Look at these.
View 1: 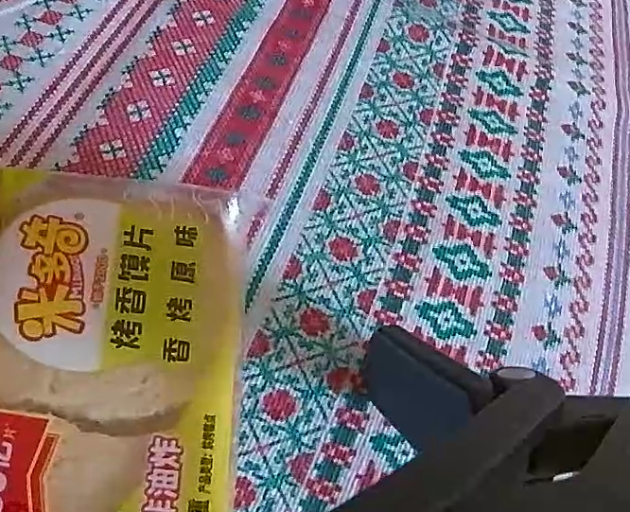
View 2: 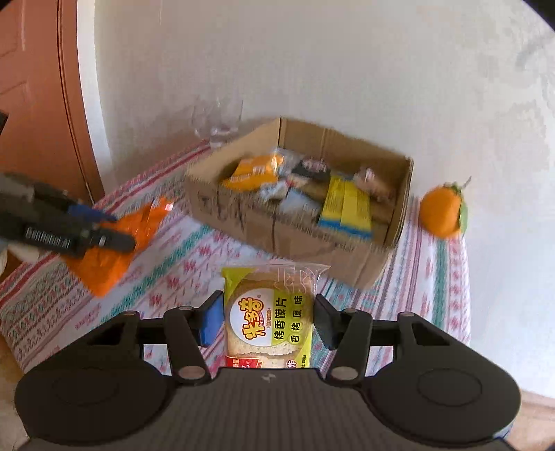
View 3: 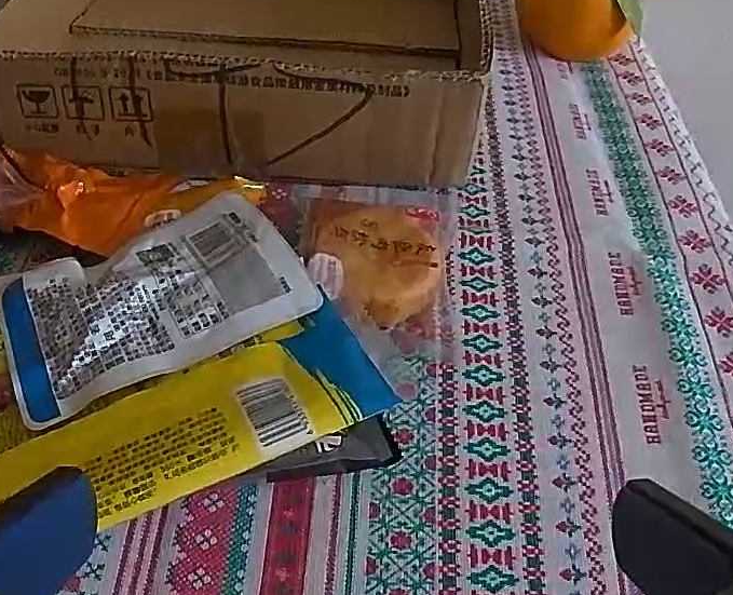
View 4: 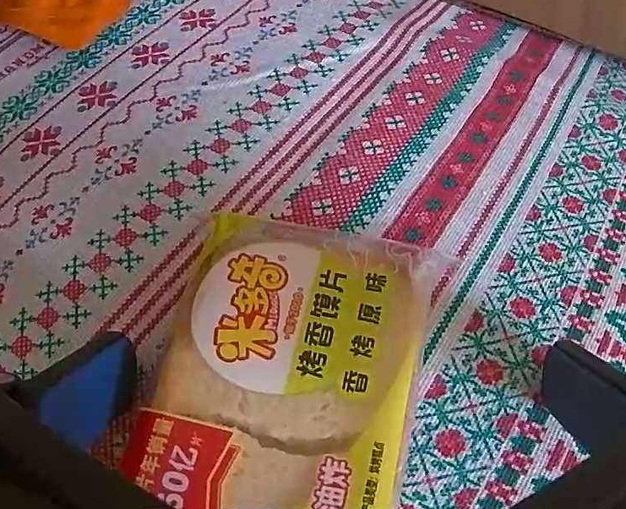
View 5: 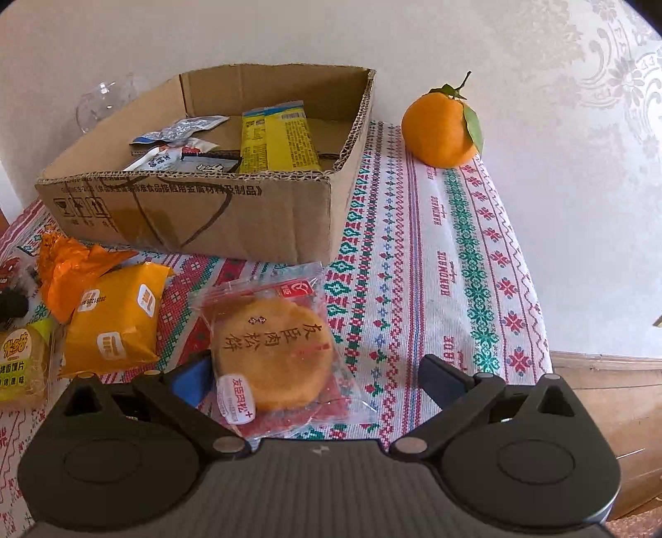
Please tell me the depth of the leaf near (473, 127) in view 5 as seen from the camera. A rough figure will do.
Roughly 242 millimetres.

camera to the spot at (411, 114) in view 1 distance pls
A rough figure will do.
Depth: 204 millimetres.

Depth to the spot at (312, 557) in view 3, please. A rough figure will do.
The camera is 252 millimetres from the spot at (312, 557) in view 3.

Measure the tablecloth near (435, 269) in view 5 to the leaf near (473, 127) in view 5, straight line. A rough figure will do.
I get 165 millimetres.

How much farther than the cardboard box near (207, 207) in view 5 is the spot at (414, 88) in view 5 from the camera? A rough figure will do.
Depth difference is 152 millimetres.

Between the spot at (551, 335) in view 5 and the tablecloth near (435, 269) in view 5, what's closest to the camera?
The tablecloth near (435, 269) in view 5 is in front.

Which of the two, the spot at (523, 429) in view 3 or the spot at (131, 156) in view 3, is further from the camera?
The spot at (131, 156) in view 3.

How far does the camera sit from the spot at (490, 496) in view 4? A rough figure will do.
134 millimetres or so.

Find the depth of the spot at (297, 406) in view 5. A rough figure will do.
Approximately 108 millimetres.

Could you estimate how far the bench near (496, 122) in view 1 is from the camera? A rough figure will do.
I'd estimate 209 millimetres.

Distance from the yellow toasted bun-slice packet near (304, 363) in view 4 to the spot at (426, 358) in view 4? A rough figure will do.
I get 38 millimetres.

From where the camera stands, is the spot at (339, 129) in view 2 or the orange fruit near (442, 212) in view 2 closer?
Going with the orange fruit near (442, 212) in view 2.

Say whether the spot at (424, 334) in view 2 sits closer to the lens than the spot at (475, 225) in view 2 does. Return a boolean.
True

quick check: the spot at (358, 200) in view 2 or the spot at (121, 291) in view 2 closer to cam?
Closer: the spot at (121, 291) in view 2

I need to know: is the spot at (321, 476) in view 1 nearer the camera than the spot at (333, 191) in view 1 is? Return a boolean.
True

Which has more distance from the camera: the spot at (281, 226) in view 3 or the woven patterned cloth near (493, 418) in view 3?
The farther one is the spot at (281, 226) in view 3.

